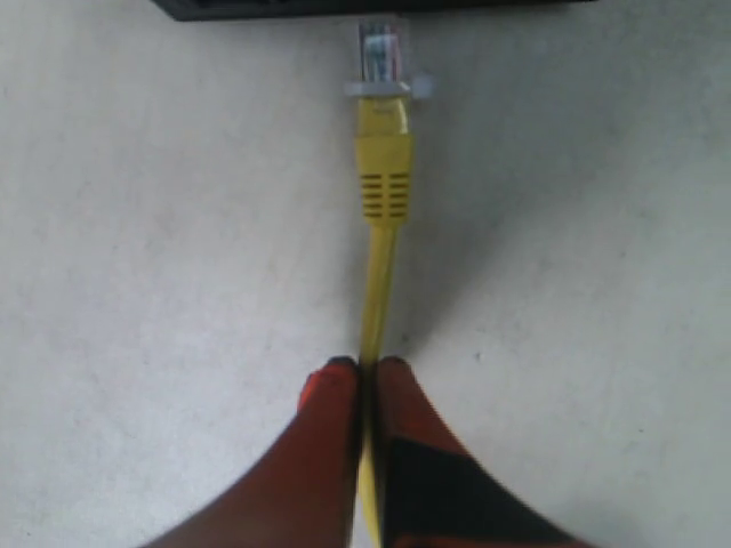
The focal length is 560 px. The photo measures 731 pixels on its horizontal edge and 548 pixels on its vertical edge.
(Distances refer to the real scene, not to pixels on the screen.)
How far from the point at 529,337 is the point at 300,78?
0.080 meters

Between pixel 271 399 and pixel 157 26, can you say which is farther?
pixel 271 399

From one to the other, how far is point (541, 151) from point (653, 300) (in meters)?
0.045

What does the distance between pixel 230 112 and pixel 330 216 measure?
31 millimetres

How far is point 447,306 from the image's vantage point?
13.3cm

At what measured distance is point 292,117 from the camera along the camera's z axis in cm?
12.2

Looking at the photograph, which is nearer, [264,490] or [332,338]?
[264,490]

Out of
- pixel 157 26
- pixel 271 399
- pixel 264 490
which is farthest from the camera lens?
pixel 271 399

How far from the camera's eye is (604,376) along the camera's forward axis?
0.138m

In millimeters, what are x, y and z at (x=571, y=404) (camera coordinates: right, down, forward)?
(51, 38, 140)

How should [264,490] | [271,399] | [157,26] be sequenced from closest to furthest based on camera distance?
1. [264,490]
2. [157,26]
3. [271,399]

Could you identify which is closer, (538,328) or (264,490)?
(264,490)

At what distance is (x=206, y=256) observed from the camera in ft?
0.425

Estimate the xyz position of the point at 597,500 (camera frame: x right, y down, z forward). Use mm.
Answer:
(60, 65, 147)

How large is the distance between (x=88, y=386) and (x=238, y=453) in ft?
0.131

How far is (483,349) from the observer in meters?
0.136

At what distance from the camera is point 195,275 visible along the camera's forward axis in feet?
0.429

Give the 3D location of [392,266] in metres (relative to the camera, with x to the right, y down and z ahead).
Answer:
(0.006, 0.004, 0.125)

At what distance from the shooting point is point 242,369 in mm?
136

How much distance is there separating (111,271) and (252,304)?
3.3 centimetres

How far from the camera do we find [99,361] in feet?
0.445

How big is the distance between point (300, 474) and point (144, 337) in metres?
0.076

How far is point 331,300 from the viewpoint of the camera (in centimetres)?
13.2
